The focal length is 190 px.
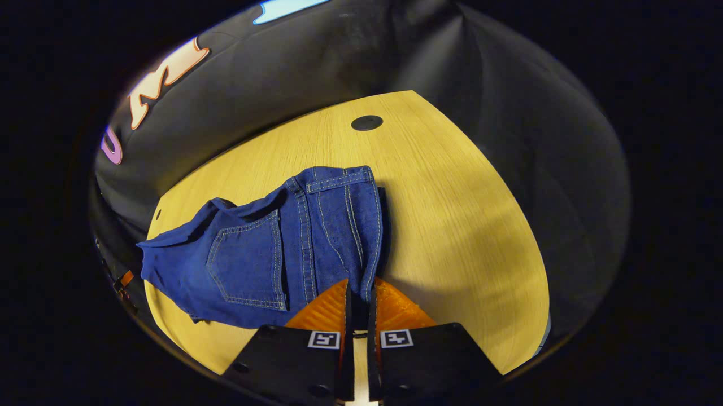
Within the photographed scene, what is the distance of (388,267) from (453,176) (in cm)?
13.7

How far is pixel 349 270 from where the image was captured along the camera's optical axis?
0.434ft

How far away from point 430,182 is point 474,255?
4.02 inches

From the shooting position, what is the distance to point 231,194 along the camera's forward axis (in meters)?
0.27

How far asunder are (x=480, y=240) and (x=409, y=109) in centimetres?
28.9

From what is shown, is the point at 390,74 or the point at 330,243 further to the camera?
the point at 390,74

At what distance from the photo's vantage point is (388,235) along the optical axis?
0.552 feet

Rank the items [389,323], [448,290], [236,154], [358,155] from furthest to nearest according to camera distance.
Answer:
1. [236,154]
2. [358,155]
3. [448,290]
4. [389,323]

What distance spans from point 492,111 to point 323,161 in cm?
54.0

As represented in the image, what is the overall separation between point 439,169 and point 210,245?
313 millimetres

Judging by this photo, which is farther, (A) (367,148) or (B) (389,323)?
(A) (367,148)

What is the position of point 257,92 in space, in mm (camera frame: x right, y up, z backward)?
(-224, 278, -261)

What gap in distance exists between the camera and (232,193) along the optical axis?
26.7cm

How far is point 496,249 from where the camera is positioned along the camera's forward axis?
13.6 cm

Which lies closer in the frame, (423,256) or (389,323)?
(389,323)

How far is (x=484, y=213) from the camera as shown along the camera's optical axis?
159 mm

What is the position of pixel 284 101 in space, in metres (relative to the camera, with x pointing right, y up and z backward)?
(-0.175, 0.269, -0.313)

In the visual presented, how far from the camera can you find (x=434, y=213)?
173 mm

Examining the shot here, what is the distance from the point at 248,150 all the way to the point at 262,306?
0.37 m

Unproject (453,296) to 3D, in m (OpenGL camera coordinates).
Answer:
(0.079, -0.087, -0.125)

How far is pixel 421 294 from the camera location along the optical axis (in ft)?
0.44

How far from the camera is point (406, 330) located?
0.06 metres

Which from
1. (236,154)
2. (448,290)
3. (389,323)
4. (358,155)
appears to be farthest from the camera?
(236,154)
